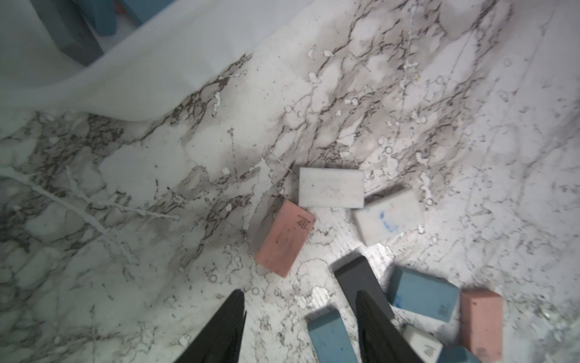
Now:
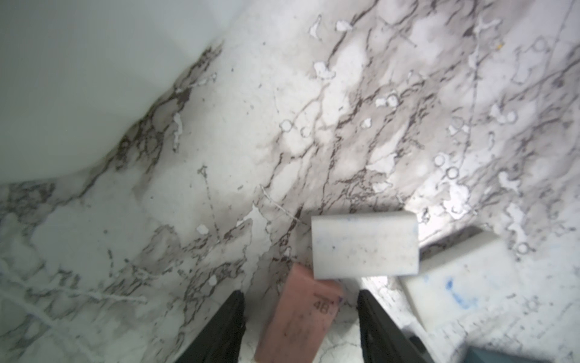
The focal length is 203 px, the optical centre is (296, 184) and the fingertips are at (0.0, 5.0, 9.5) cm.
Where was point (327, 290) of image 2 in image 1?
[306, 214]
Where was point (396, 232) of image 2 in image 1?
[351, 179]
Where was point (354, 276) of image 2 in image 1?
[324, 206]
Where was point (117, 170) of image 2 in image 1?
[171, 124]
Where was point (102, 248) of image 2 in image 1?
[152, 177]
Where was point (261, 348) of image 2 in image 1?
[259, 251]
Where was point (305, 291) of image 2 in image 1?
[292, 212]
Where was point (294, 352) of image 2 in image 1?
[282, 254]
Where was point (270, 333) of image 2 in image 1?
[267, 241]
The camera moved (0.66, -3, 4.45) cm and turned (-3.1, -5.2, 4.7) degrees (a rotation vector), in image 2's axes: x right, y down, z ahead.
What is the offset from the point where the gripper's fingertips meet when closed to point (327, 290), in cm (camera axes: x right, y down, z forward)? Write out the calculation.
Same point in image 1: (306, 214)
Lens distortion: small
Corrected for the turn = (306, 214) rotated by (3.1, 5.2, -4.7) degrees = (326, 201)
Parallax in y = 201 - 290 = -89 px
Pixels from centre = 201 - 184 = 17 px
Depth = (focal length * move down - pixels from centre * move ahead) / parallax = (203 * (-3) - 17 * 4.45) / (-89) = (-609 - 75.65) / (-89) = -684.65 / (-89) = 7.7 cm
Right of the camera ≈ 1.2 cm
Down from the camera ≈ 3.7 cm
From the fingertips = (right, down, depth) - fingertips = (1.2, 3.7, 7.7) - (0.0, 5.0, 9.5) = (1.2, -1.3, -1.8) cm
Would closing now pinch that exact spot? no
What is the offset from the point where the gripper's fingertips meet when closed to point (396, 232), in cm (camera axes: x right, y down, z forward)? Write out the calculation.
Same point in image 1: (351, 179)
Lens distortion: small
Corrected for the turn = (351, 179) rotated by (3.1, 5.2, -4.7) degrees = (370, 162)
Parallax in y = 162 - 232 = -70 px
Pixels from centre = 162 - 184 = -22 px
Depth = (focal length * move down - pixels from centre * move ahead) / parallax = (203 * (-3) - (-22) * 4.45) / (-70) = (-609 - (-97.9)) / (-70) = -511.1 / (-70) = 7.3 cm
Right of the camera = (x - centre x) * depth / focal length = (396 - 296) * 7.3 / 203 = 3.6 cm
Down from the camera = (y - centre y) * depth / focal length = (232 - 184) * 7.3 / 203 = 1.7 cm
From the fingertips = (right, down, depth) - fingertips = (3.6, 1.7, 7.3) - (0.0, 5.0, 9.5) = (3.6, -3.3, -2.2) cm
Would closing now pinch that exact spot? no
